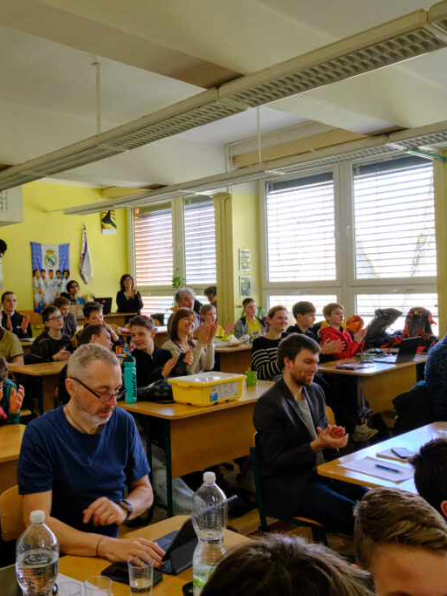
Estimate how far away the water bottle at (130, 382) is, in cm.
353.8
